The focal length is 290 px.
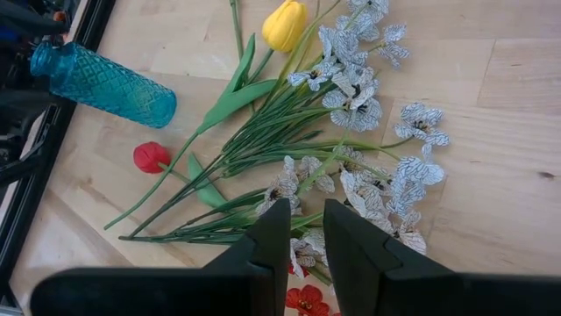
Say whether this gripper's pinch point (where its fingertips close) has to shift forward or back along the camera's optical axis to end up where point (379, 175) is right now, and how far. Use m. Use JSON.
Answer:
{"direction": "forward", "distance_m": 0.078}

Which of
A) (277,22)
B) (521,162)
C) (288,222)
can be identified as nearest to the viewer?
(288,222)

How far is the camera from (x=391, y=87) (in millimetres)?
208

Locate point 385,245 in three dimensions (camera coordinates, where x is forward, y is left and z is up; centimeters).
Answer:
(6.7, -2.5, -2.1)

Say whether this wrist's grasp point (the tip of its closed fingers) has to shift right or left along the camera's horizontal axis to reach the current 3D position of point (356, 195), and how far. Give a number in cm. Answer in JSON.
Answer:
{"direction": "right", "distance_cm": 3.7}

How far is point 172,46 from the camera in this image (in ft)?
1.262

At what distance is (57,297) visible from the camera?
0.110 ft

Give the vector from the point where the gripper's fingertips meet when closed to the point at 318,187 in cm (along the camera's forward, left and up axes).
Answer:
(10.9, -1.9, -0.3)

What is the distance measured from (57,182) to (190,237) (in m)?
0.382

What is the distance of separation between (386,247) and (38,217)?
2.064 feet

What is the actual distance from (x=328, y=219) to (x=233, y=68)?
0.253 meters

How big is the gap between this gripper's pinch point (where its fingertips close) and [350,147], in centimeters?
11.2

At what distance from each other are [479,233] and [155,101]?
1.068ft

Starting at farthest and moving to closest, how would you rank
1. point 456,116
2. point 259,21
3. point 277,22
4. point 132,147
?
point 132,147
point 259,21
point 277,22
point 456,116

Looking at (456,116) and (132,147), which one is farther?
(132,147)

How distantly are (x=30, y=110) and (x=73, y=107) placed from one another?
0.986 feet

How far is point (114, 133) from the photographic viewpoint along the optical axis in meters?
0.414

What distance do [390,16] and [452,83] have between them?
7.8cm

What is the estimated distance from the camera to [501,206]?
0.520 feet

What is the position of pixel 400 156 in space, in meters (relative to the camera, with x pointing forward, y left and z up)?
(0.194, -0.082, 0.002)

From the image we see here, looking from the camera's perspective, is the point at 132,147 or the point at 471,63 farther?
the point at 132,147

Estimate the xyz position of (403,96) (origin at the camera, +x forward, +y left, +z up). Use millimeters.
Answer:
(202, -88, 45)

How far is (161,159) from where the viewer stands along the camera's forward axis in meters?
0.313

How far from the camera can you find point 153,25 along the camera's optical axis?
1.394ft

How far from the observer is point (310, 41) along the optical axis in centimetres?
25.8

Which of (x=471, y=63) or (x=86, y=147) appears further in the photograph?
(x=86, y=147)

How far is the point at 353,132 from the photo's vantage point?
21.6cm
